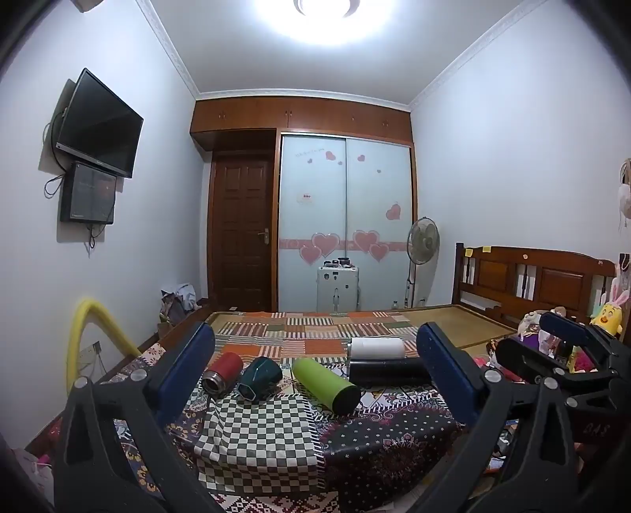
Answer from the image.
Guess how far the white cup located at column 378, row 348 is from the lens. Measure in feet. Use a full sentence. The white cup located at column 378, row 348 lies at roughly 1.7 feet from the camera.
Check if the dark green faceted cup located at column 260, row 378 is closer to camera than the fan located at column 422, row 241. yes
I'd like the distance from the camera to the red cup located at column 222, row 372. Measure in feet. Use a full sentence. The range from the camera to the red cup located at column 222, row 372 is 1.4 feet.
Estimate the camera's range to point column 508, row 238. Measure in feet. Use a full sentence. The scene depth at point column 508, row 238 is 4.0 feet.
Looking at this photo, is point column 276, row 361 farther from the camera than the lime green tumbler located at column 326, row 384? yes
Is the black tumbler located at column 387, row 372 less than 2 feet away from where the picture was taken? yes
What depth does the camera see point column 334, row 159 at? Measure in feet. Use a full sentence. Looking through the camera, point column 334, row 159 is about 8.0 feet away.
